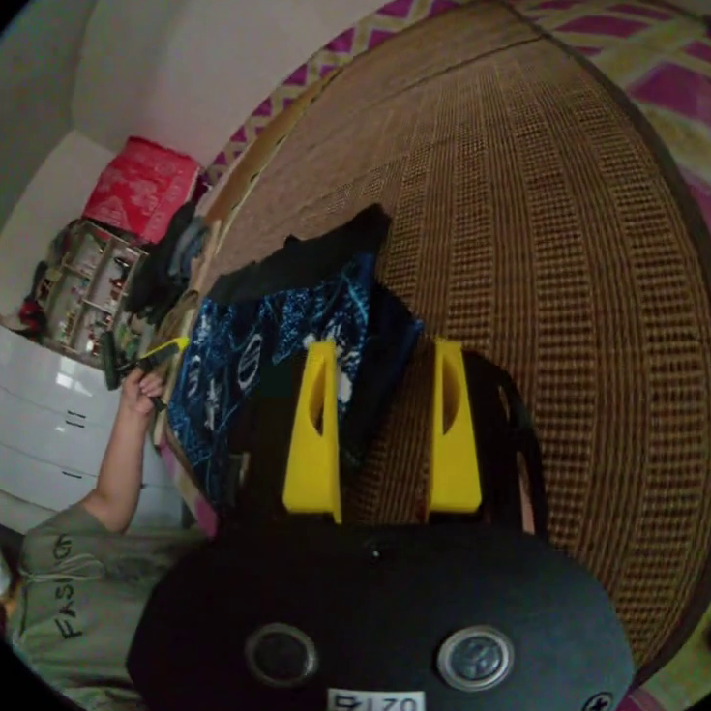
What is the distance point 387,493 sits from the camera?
0.688 ft

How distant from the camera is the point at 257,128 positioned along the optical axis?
6.458ft

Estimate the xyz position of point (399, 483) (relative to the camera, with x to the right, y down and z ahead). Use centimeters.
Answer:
(3.4, 10.4, 20.8)

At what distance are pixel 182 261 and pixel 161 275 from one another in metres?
0.091

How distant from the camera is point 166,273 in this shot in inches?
29.25

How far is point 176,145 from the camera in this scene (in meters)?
2.227

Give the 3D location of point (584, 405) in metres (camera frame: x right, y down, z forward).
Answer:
(0.140, 0.033, 0.130)

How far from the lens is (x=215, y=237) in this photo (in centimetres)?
89.2

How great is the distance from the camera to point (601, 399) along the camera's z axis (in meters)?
0.124

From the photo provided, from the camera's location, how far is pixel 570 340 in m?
0.146

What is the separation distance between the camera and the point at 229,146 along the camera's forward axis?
7.304ft

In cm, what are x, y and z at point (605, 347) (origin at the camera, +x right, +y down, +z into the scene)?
(15.6, -0.3, 12.8)

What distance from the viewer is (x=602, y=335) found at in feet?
0.429
